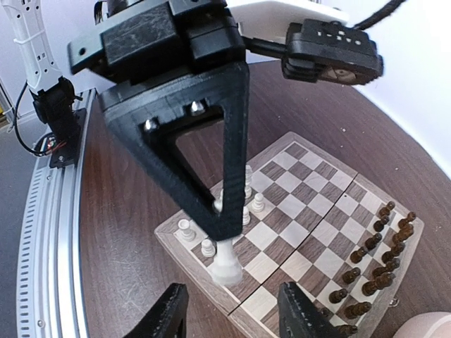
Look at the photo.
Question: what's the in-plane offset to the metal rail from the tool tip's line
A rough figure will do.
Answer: 255 mm left; 173 mm down

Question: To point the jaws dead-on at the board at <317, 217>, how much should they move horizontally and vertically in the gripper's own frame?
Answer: 116 mm right; 95 mm down

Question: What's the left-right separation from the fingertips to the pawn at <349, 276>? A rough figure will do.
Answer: 137 mm right

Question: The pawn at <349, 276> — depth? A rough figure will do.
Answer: about 231 mm

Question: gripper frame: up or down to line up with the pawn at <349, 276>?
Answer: down

